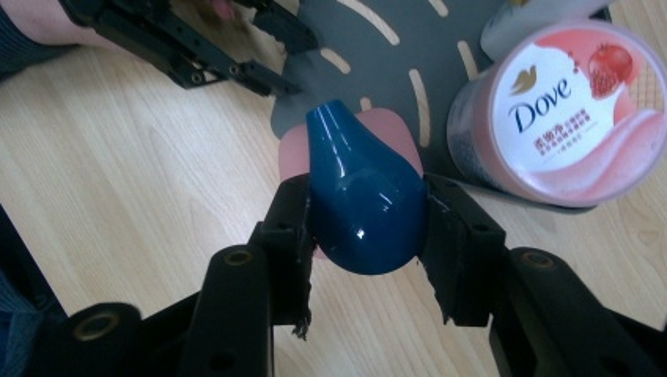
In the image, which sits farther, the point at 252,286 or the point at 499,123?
the point at 499,123

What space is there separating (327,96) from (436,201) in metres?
0.170

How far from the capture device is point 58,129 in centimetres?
24.9

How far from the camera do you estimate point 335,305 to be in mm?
255

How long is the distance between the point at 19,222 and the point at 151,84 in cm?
14.4

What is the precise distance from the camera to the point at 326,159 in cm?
9.8

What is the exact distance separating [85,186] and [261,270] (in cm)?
25.0

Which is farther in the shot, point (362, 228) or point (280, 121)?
point (280, 121)

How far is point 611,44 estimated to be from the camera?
174mm

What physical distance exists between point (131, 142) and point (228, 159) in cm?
7.3

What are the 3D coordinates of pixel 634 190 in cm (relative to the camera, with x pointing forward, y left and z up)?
(24.9, -22.3, -0.1)

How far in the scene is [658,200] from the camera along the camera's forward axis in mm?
250

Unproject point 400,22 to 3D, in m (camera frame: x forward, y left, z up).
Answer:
(0.242, -0.049, 0.119)

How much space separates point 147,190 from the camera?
9.88 inches

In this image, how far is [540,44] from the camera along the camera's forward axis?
175 mm

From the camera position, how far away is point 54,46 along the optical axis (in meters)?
0.224
